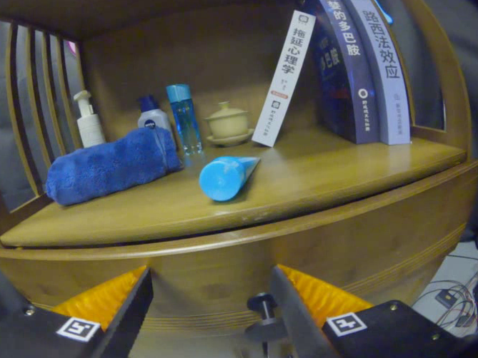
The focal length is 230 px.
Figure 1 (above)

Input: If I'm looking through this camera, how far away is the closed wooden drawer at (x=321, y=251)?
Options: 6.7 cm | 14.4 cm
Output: 14.4 cm
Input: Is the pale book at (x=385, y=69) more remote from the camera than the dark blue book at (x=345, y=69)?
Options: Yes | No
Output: No
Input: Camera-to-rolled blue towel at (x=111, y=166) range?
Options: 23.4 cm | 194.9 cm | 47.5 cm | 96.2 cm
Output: 23.4 cm
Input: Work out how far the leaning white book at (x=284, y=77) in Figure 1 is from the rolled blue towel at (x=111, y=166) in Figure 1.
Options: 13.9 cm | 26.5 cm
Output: 26.5 cm
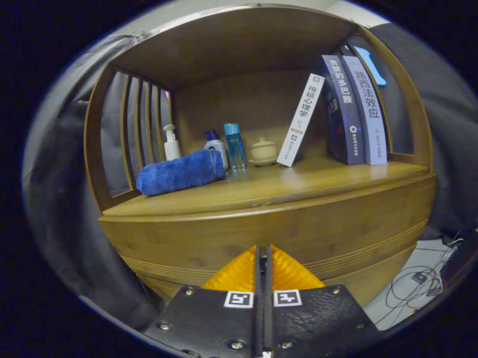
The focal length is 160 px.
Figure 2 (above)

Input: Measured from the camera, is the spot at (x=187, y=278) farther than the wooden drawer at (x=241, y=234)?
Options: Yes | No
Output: Yes
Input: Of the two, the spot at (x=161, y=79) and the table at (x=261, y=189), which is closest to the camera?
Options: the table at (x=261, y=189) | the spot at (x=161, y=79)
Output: the table at (x=261, y=189)
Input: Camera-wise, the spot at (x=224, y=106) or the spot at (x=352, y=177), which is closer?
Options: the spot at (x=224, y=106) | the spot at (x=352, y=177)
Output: the spot at (x=352, y=177)
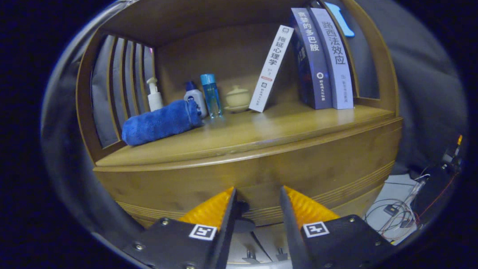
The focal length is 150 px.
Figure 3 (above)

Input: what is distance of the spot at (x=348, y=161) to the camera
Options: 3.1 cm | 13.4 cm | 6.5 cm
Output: 13.4 cm
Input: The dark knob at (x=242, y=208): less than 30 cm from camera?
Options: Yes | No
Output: Yes
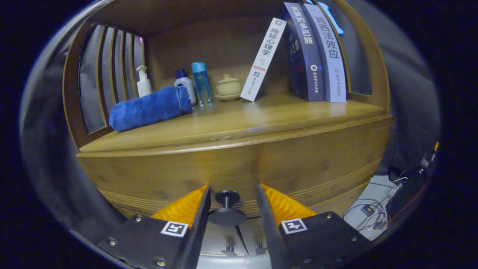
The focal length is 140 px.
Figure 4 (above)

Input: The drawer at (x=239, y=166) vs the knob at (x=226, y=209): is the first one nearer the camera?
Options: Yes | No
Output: No
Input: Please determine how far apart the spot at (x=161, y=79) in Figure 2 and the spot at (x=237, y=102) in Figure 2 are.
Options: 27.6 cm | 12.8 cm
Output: 27.6 cm
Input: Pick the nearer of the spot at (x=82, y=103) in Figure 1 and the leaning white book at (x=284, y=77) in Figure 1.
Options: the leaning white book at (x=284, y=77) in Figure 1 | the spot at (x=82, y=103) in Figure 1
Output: the leaning white book at (x=284, y=77) in Figure 1
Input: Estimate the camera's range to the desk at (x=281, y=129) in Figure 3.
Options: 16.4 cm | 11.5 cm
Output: 16.4 cm
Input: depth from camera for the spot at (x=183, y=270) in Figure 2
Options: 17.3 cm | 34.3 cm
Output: 17.3 cm
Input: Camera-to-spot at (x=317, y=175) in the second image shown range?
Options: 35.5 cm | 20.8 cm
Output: 20.8 cm
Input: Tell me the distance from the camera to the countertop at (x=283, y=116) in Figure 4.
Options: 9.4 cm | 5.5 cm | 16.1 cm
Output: 16.1 cm
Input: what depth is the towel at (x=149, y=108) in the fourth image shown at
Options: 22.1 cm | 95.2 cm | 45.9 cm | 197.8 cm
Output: 22.1 cm
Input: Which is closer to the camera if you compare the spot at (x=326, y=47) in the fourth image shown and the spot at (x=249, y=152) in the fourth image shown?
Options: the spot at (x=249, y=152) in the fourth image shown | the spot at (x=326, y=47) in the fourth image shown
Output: the spot at (x=249, y=152) in the fourth image shown
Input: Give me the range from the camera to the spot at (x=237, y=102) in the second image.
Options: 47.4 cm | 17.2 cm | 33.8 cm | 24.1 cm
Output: 47.4 cm
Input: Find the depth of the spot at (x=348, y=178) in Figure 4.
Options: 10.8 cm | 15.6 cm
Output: 15.6 cm
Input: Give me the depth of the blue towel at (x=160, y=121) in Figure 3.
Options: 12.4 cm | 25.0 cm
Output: 25.0 cm
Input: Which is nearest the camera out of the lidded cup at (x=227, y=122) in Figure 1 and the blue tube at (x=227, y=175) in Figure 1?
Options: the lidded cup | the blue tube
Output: the blue tube
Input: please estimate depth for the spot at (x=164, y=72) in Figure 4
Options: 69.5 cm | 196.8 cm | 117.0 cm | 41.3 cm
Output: 41.3 cm
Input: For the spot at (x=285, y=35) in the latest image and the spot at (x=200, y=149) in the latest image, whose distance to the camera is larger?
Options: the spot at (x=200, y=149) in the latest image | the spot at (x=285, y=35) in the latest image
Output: the spot at (x=285, y=35) in the latest image
